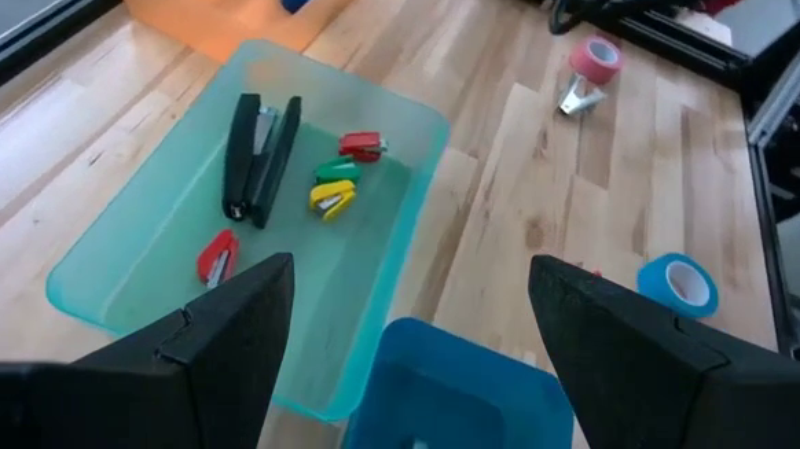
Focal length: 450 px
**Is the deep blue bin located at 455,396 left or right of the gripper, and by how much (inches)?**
It comes to 1.9 inches right.

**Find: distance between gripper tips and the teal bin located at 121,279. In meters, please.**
It measures 0.281 meters.

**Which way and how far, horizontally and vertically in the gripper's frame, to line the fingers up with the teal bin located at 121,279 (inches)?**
Shift 7.5 inches left and 4.0 inches down.

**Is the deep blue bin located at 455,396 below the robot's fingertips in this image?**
Yes.

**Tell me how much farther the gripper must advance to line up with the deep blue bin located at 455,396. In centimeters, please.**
16.3 centimeters.

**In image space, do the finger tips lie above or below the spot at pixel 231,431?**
The finger tips appear above the spot at pixel 231,431 in the camera image.

